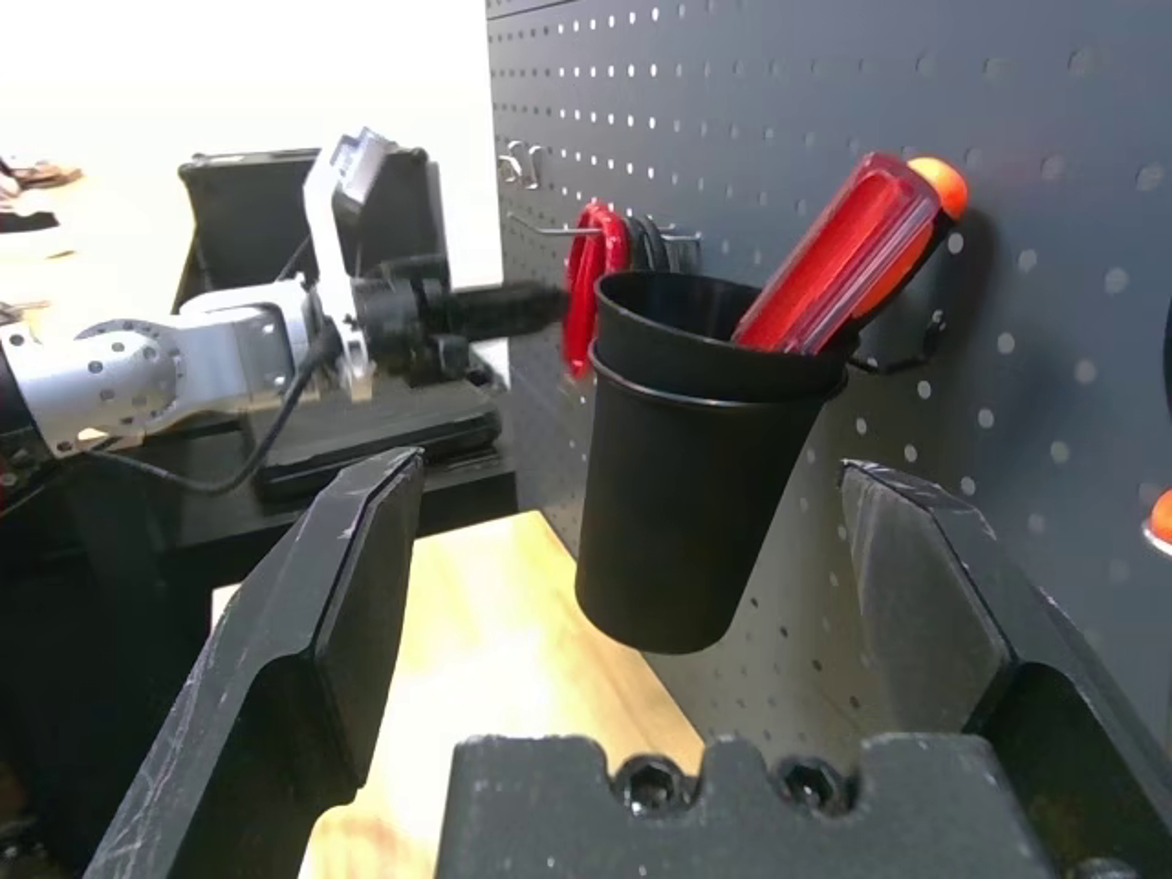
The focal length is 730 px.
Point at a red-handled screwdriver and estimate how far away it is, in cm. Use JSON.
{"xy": [843, 235], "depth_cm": 17.9}
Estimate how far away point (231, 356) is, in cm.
33.5
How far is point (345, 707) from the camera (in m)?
0.09
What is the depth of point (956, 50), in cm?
21.0
